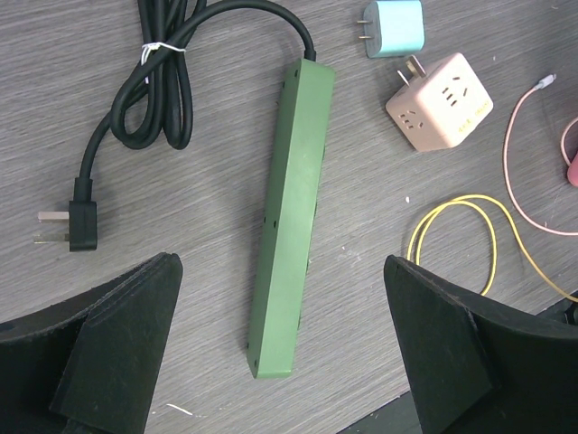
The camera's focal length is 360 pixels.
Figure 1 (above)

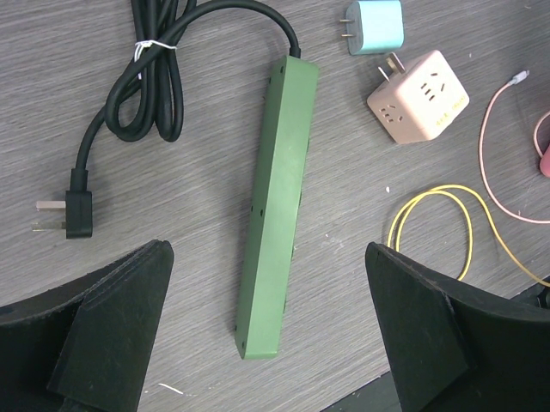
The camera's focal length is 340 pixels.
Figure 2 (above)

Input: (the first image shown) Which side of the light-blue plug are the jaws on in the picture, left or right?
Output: Left.
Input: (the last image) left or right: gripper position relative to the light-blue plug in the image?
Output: Left.
